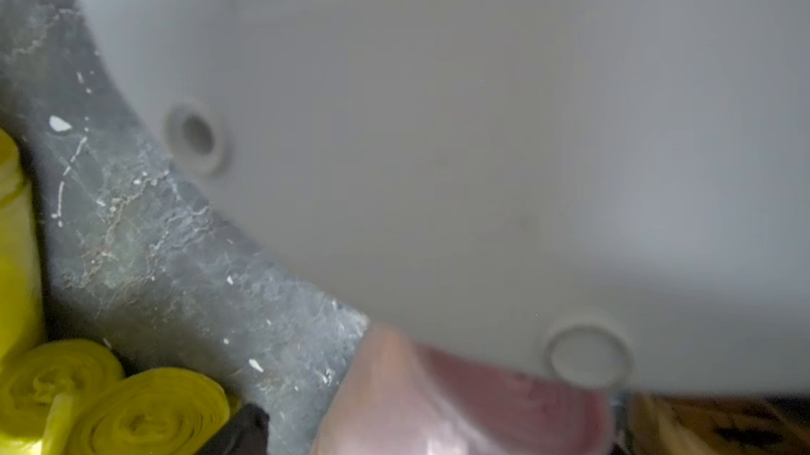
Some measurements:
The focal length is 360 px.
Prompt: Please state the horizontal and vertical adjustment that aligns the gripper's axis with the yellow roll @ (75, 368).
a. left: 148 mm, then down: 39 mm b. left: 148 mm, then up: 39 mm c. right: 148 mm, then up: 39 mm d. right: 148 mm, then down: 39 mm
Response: a. left: 148 mm, then down: 39 mm

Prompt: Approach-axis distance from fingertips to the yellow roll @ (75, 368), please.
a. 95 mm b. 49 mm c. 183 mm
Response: b. 49 mm

